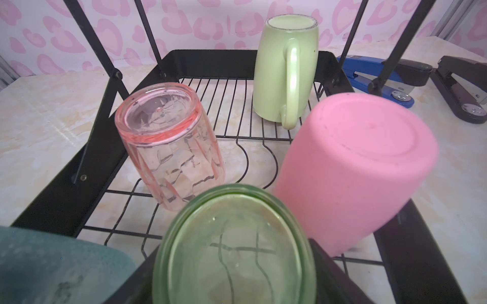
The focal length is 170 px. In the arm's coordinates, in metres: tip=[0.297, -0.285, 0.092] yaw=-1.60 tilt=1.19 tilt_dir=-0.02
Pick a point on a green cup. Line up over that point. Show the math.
Green cup: pixel (286, 60)
Going straight down, the gripper lands at: (237, 276)
Offset right in the image ≈ 0.057 m
Offset up in the image ≈ 0.167 m
Image right, in the arm's axes = (cos(yaw), sin(yaw)) = (cos(-1.60), sin(-1.60)) = (-0.029, -1.000)
Image up, in the arm's axes = (-sin(yaw), cos(yaw)) = (1.000, -0.029)
Move = offset right × image right + offset up × image up = 0.057 × (-0.029, -1.000) + 0.167 × (1.000, -0.029) = (0.165, -0.062) m
Goal = tip + move = (0.297, -0.285) + (0.165, -0.062) = (0.462, -0.347) m
Distance to move = √(0.165² + (-0.062)²) = 0.176 m
Lined up to begin with (within 0.02 m)? 0.176 ≥ 0.02, so no
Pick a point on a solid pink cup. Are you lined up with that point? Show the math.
Solid pink cup: pixel (362, 154)
Going straight down, the gripper lands at: (237, 276)
Offset right in the image ≈ 0.059 m
Offset up in the image ≈ 0.026 m
Image right, in the arm's axes = (cos(yaw), sin(yaw)) = (cos(-1.60), sin(-1.60)) = (-0.029, -1.000)
Image up, in the arm's axes = (-sin(yaw), cos(yaw)) = (1.000, -0.029)
Move = offset right × image right + offset up × image up = 0.059 × (-0.029, -1.000) + 0.026 × (1.000, -0.029) = (0.024, -0.060) m
Goal = tip + move = (0.297, -0.285) + (0.024, -0.060) = (0.321, -0.345) m
Distance to move = √(0.024² + (-0.060)²) = 0.065 m
Lined up (within 0.02 m)? 0.065 ≥ 0.02, so no
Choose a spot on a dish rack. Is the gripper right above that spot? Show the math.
Dish rack: pixel (213, 71)
Going straight down, the gripper lands at: (237, 276)
Offset right in the image ≈ -0.040 m
Offset up in the image ≈ 0.303 m
Image right, in the arm's axes = (cos(yaw), sin(yaw)) = (cos(-1.60), sin(-1.60)) = (-0.029, -1.000)
Image up, in the arm's axes = (-sin(yaw), cos(yaw)) = (1.000, -0.029)
Move = offset right × image right + offset up × image up = -0.040 × (-0.029, -1.000) + 0.303 × (1.000, -0.029) = (0.304, 0.031) m
Goal = tip + move = (0.297, -0.285) + (0.304, 0.031) = (0.601, -0.254) m
Distance to move = √(0.304² + 0.031²) = 0.306 m
Lined up (within 0.02 m)? 0.306 ≥ 0.02, so no
